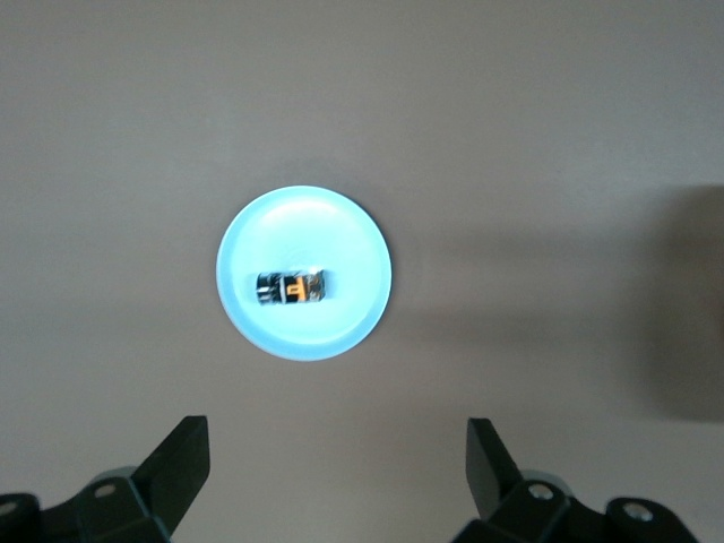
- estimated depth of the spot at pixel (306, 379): 499 mm.
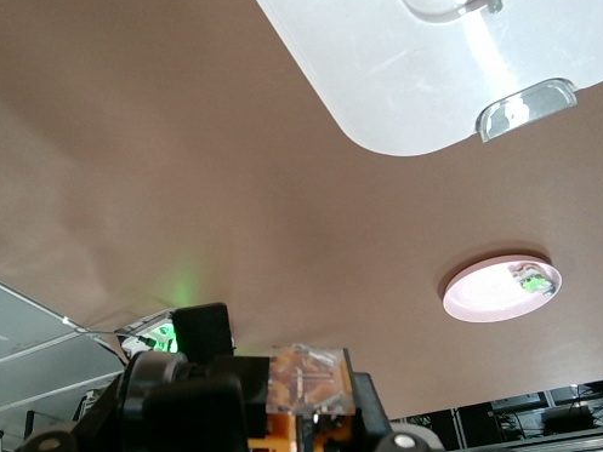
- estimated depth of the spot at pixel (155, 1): 417 mm.
